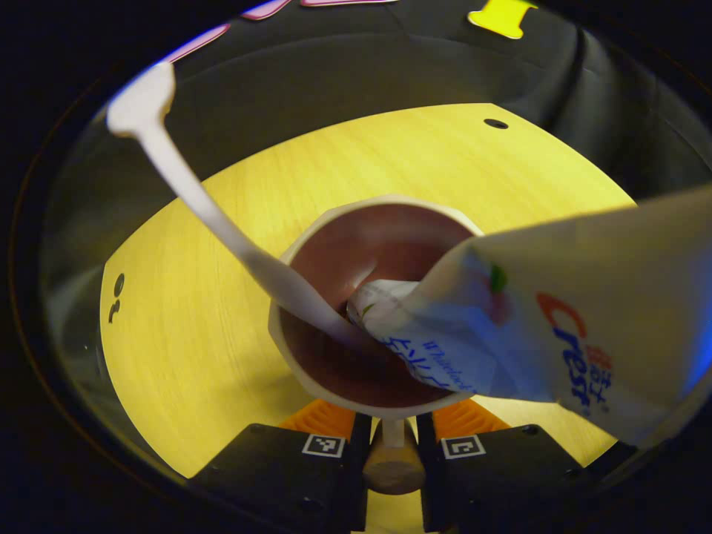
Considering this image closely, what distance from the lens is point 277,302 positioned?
7.5 centimetres

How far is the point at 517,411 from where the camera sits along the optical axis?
135mm

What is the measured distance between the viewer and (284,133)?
354 millimetres

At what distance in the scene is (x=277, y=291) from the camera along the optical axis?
2.76 inches

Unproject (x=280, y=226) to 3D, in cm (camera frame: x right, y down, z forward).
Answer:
(-9.0, -5.4, 26.8)

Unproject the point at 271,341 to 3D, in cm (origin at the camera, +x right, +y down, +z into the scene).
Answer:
(-8.1, 7.7, 20.3)

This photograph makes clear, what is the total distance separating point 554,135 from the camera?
464 mm

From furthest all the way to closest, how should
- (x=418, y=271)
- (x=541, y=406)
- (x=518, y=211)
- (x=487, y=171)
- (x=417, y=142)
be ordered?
(x=417, y=142) → (x=487, y=171) → (x=518, y=211) → (x=541, y=406) → (x=418, y=271)

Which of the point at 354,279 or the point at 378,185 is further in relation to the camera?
the point at 378,185

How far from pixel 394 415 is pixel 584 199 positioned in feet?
1.38

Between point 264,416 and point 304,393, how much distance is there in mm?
54

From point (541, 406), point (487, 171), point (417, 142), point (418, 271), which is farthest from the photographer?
point (417, 142)

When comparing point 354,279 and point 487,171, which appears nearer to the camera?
point 354,279

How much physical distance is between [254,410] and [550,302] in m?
0.24

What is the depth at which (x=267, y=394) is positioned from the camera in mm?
179

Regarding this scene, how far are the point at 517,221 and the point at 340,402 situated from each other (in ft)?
0.90

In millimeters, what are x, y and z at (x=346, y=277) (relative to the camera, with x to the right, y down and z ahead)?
(-4, 5, 109)

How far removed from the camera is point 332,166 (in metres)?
0.31

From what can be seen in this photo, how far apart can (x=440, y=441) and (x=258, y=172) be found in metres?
0.41

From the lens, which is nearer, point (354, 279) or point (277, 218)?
point (354, 279)

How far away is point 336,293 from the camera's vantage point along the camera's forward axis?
110mm

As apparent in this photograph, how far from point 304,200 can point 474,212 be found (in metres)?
0.20

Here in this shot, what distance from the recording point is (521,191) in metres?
0.25
